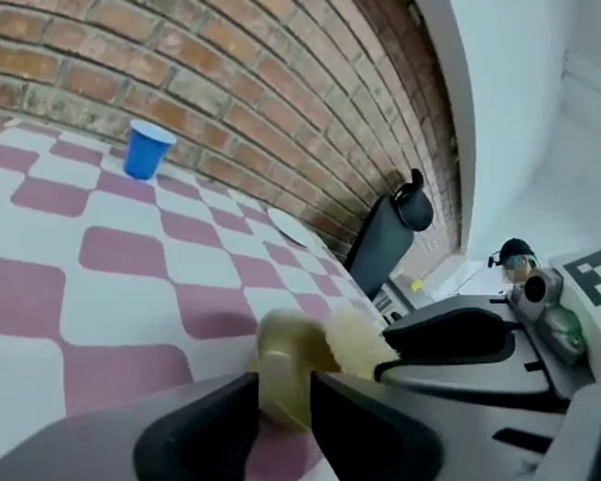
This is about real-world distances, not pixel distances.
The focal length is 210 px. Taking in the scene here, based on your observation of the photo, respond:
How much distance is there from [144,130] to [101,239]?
0.632 feet

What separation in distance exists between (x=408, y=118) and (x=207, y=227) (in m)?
0.767

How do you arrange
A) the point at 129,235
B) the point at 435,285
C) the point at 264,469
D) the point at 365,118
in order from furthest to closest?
the point at 435,285 > the point at 365,118 > the point at 129,235 > the point at 264,469

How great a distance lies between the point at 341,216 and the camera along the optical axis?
861 millimetres

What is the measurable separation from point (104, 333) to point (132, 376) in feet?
0.129

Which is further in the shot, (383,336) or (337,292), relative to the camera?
(337,292)

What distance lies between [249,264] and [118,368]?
228mm

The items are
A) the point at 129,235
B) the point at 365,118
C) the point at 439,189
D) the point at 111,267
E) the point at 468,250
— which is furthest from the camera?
the point at 468,250

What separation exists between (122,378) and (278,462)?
134 millimetres

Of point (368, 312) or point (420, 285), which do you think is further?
point (420, 285)

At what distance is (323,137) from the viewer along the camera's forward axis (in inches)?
22.89

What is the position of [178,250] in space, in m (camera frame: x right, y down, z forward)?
(-0.148, 0.010, 0.235)

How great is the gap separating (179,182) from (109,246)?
24.9 cm

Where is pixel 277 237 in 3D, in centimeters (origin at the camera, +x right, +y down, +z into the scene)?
(-5.3, -0.9, 48.7)

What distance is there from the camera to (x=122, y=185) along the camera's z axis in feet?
0.837

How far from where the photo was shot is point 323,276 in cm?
48.3

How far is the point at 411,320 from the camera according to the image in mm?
143

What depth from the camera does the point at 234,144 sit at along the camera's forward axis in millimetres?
472

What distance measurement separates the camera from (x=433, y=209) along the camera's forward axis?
1.298 metres

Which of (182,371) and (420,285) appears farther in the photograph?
(420,285)

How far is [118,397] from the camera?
0.274ft

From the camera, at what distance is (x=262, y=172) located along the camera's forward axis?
55.9 centimetres

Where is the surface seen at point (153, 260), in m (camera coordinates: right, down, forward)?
(-0.157, 0.018, 0.197)
